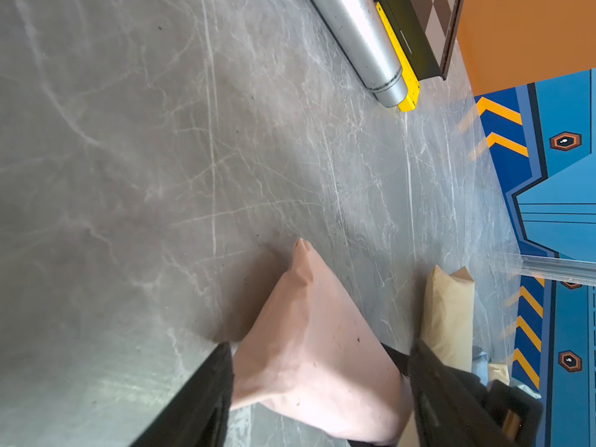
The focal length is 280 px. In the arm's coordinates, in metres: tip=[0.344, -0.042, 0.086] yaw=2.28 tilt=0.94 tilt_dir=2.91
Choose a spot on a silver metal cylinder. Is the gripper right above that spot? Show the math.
Silver metal cylinder: pixel (347, 15)
Going straight down, the gripper lands at: (217, 305)
Error right in the picture ≈ 0.074 m
Error up in the picture ≈ 0.164 m
Picture right, in the arm's axes = (cos(yaw), sin(yaw)) = (cos(2.28), sin(2.28)) = (-0.651, 0.759)
Picture up, in the arm's axes = (-sin(yaw), cos(yaw)) = (-0.759, -0.651)
Move = error right * picture right + error up * picture up = 0.074 * (-0.651, 0.759) + 0.164 * (-0.759, -0.651) = (-0.173, -0.051) m
Goal = tip + move = (0.344, -0.042) + (-0.173, -0.051) = (0.171, -0.093) m
Distance to move = sqrt((-0.173)^2 + (-0.051)^2) = 0.180 m
Lined up (within 0.02 m)? 0.180 >= 0.02, so no
